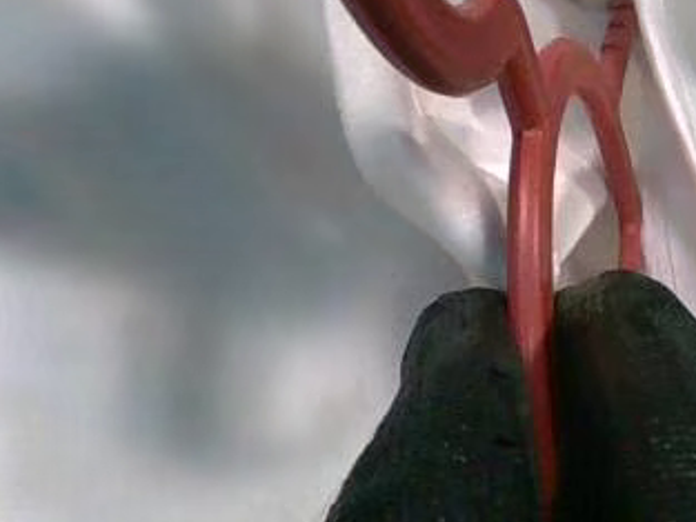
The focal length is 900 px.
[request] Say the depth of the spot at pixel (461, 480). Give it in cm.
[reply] ~6.3 cm.
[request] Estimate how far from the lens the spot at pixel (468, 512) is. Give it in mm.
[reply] ~61 mm.
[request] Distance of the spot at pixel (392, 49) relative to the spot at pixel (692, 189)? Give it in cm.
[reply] ~7.6 cm.
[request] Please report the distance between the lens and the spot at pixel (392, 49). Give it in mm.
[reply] ~65 mm.
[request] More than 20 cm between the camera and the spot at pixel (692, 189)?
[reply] No.
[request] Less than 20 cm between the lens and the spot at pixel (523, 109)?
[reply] Yes.
